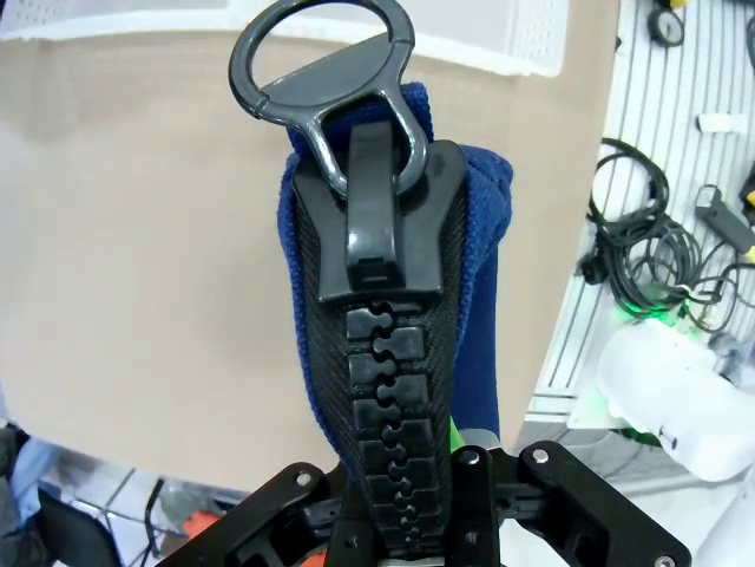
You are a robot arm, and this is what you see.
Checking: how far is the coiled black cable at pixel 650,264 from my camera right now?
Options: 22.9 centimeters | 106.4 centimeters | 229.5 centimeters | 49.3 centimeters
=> 49.3 centimeters
